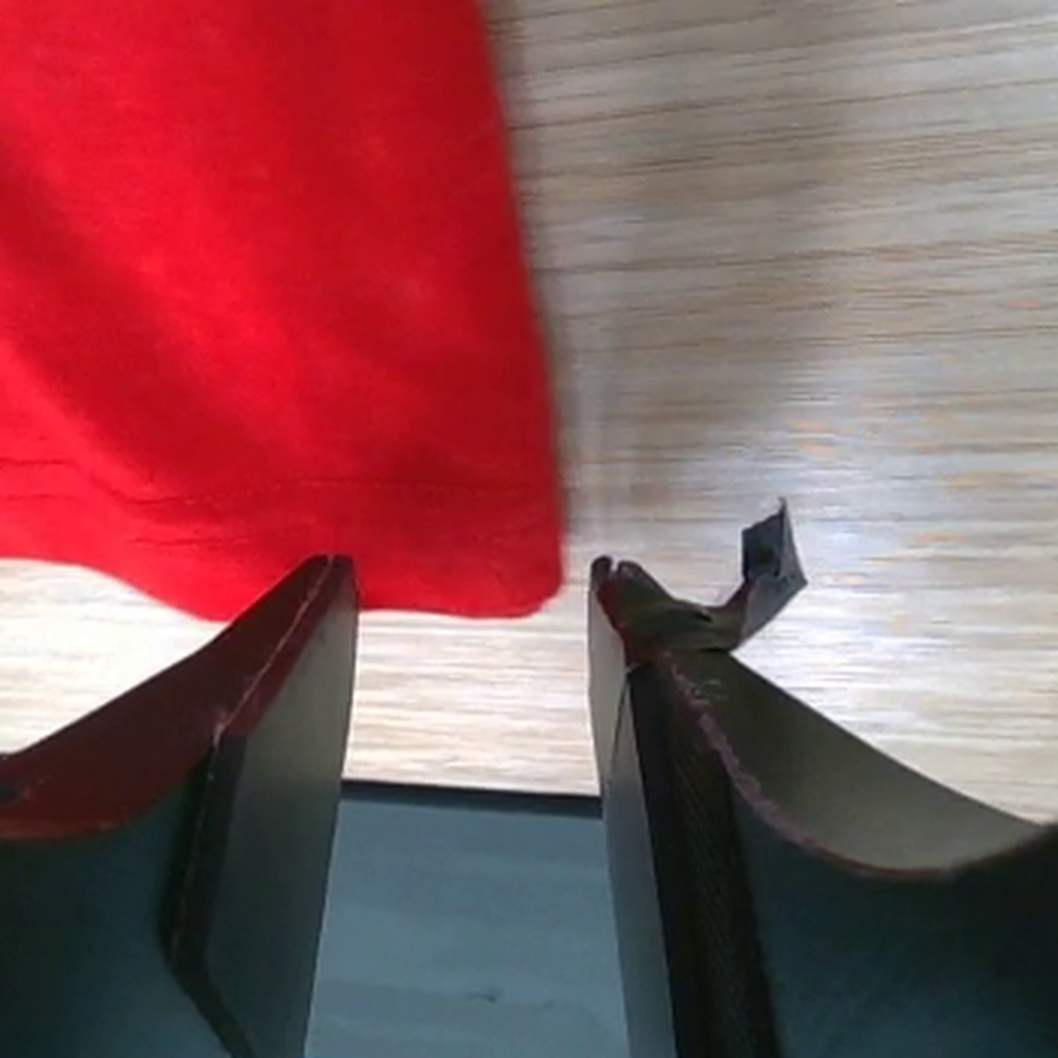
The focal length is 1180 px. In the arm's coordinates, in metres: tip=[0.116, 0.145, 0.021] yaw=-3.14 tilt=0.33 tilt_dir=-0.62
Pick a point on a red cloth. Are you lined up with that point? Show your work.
Red cloth: pixel (13, 143)
Going straight down, the gripper lands at: (491, 529)
Error right in the image ≈ -0.058 m
Error up in the image ≈ 0.048 m
Image right, in the arm's axes = (cos(yaw), sin(yaw)) = (cos(-3.14), sin(-3.14)) = (-1.000, -0.002)
Image up, in the arm's axes = (-sin(yaw), cos(yaw)) = (0.002, -1.000)
Move = error right × image right + error up × image up = -0.058 × (-1.000, -0.002) + 0.048 × (0.002, -1.000) = (0.058, -0.048) m
Goal = tip + move = (0.116, 0.145) + (0.058, -0.048) = (0.174, 0.097) m
Length of the move = √(0.058² + (-0.048)²) = 0.075 m
Lined up (within 0.02 m)? 0.075 ≥ 0.02, so no
